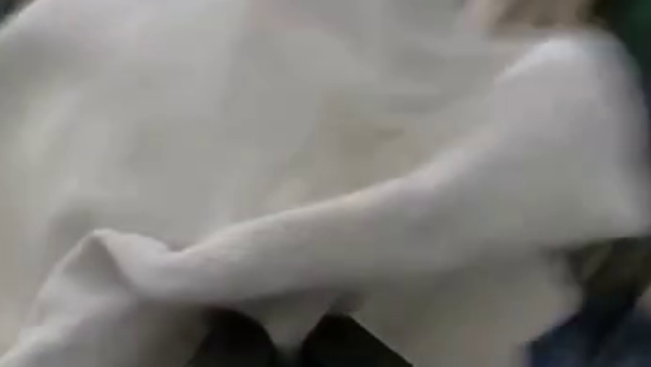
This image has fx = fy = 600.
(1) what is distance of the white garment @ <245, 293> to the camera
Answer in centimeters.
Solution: 8.4 cm
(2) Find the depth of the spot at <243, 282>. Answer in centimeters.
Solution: 8.3 cm
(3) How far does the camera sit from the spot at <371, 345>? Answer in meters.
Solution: 0.082 m
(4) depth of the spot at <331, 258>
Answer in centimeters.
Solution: 8.5 cm
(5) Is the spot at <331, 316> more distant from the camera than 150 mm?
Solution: nope
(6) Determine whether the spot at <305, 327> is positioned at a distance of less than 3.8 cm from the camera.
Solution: nope
